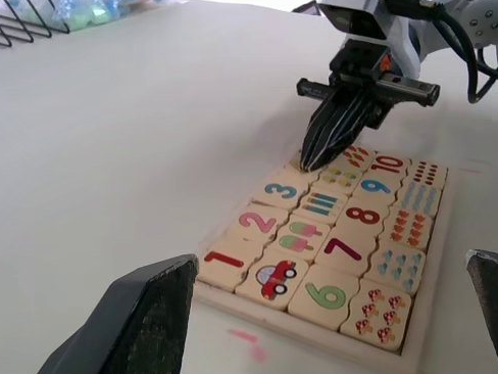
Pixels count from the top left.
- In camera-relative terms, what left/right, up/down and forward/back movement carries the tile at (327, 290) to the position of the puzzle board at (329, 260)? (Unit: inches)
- 0.1 inches to the right, 0.6 inches up and 0.7 inches forward
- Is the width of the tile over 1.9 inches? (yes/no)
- no
